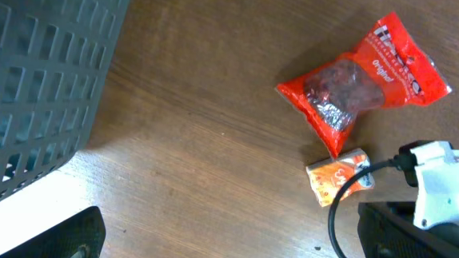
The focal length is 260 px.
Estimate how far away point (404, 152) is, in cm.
25.0
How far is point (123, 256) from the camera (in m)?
0.374
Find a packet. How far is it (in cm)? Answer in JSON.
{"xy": [382, 75], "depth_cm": 29.2}
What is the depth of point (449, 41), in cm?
32.6
